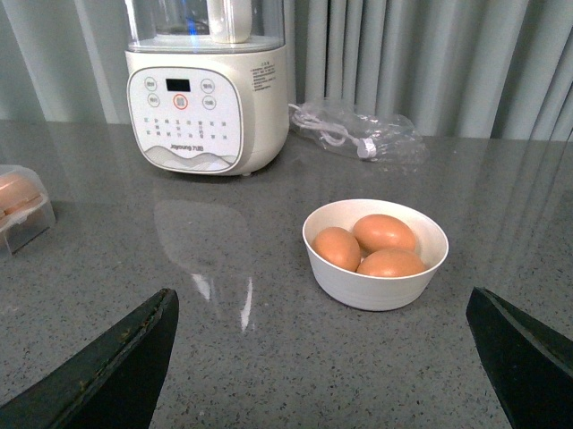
Input: How far forward until the jaws are level with the white appliance at (208,102)? In centimeters, please.
Output: 35.6
Input: How far forward until the jaws are level with the white bowl at (376,286)? In centimeters, please.
Output: 12.1
Input: Is the target, the white bowl at (376,286), left or right of where the fingers are?
Output: right
